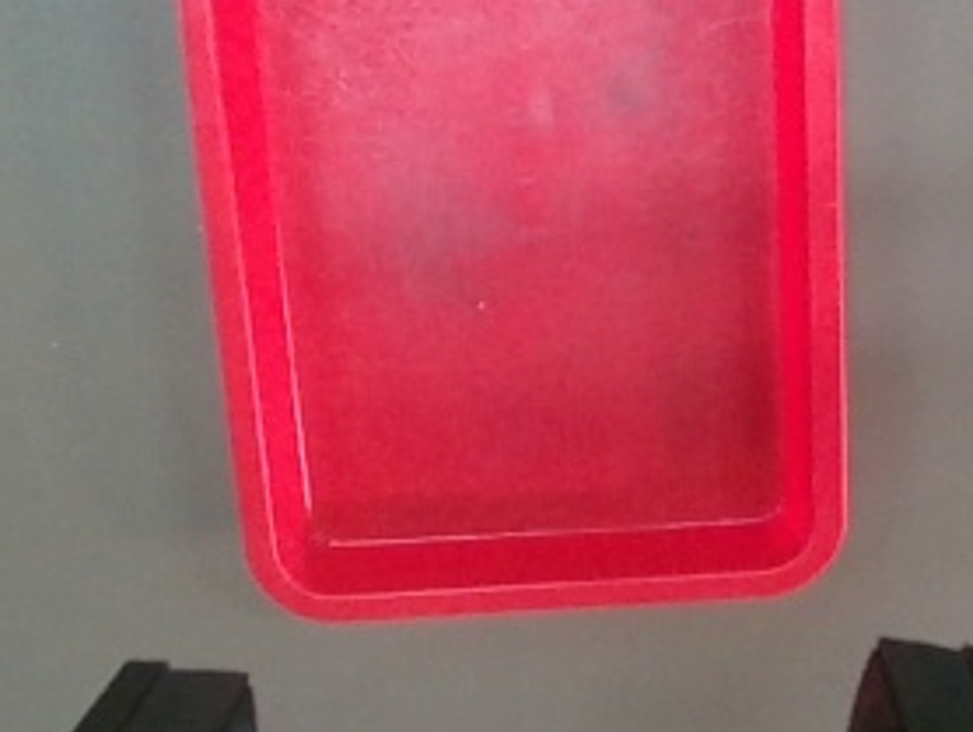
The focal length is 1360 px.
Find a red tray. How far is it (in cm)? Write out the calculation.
Location: (512, 71)
Endpoints: (209, 237), (838, 205)
Span in pixels = √((838 - 209)² + (237 - 205)²) = 630 px
Physical span ≈ 26.3 cm
Distance = focal length · physical span / span in pixels = 1360 · 26.3 / 630 = 56.8 cm
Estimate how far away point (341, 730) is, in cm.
64.3
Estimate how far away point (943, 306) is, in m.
0.606
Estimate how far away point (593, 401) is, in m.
0.609
